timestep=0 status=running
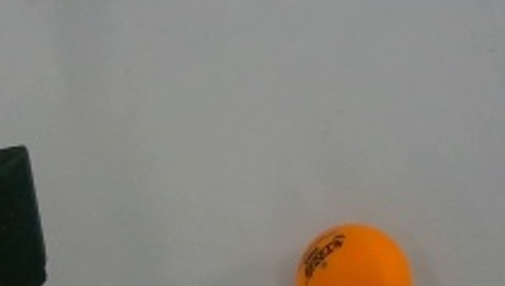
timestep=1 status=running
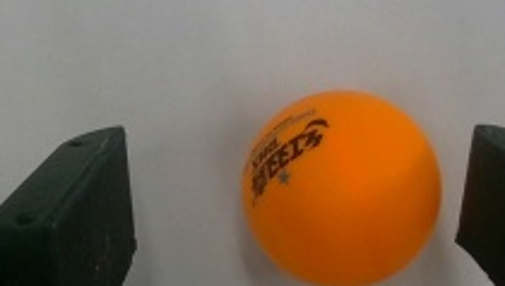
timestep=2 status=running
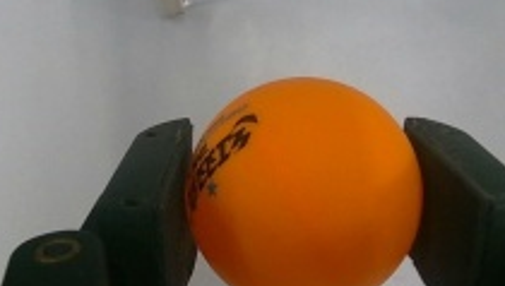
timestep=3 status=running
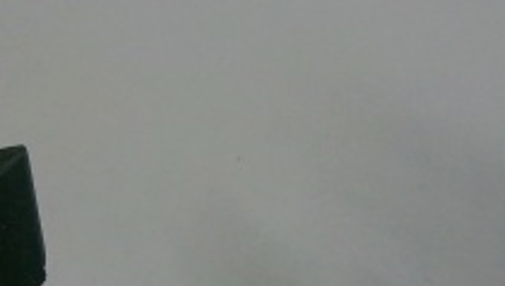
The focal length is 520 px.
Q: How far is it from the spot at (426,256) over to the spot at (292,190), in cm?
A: 4.5 cm
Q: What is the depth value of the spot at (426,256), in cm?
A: 14.4 cm
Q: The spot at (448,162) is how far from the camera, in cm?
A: 16.4 cm
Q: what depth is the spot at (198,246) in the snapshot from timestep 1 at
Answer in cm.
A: 12.8 cm
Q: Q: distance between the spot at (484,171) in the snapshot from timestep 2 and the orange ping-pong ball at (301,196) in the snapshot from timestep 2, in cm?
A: 2.8 cm
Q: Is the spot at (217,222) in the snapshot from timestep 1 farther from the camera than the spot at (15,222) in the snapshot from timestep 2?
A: No
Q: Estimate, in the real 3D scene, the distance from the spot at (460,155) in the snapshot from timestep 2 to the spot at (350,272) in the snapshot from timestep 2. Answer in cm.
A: 2.7 cm
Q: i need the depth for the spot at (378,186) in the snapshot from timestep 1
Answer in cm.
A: 9.1 cm
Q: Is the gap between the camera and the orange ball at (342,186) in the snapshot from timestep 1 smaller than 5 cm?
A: No
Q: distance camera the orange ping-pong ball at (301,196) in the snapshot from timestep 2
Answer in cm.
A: 8.0 cm
